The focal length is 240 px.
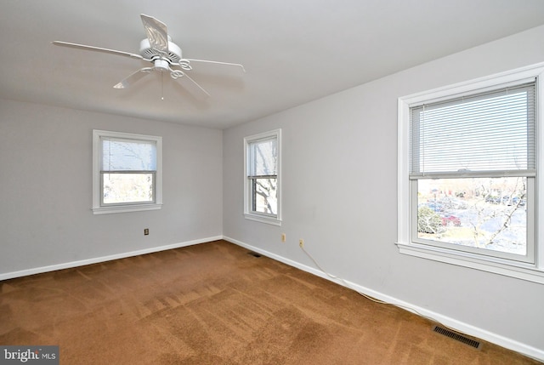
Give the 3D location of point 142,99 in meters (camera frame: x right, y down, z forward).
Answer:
(-1.75, -1.11, 3.28)

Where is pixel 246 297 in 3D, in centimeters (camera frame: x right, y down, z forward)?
(-28, 130, 275)

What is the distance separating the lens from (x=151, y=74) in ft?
8.20

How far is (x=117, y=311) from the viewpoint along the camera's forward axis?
2459 mm

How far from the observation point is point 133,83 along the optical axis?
106 inches

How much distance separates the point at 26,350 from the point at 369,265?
126 inches

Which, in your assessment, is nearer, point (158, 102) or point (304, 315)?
point (304, 315)

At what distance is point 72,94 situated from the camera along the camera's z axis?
10.1 ft

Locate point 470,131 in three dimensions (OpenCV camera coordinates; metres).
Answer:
(1.73, -0.44, 2.12)

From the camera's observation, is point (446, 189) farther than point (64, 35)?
Yes

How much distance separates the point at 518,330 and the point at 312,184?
2.32 meters

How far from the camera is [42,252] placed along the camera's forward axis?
3.50 metres

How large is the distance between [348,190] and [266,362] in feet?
6.44

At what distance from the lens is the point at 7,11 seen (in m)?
1.57

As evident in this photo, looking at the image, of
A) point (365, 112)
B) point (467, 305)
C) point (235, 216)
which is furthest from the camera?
point (235, 216)

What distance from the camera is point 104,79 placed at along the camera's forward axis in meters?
2.63

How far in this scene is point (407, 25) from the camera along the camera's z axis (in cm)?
175

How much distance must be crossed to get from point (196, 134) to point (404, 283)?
4.30 m

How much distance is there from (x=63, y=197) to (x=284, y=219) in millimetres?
3347

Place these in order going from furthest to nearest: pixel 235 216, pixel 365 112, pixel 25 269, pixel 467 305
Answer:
pixel 235 216 > pixel 25 269 > pixel 365 112 > pixel 467 305

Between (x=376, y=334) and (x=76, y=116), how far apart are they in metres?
4.82

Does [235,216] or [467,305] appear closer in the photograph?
[467,305]

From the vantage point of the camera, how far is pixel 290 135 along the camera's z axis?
3730 millimetres
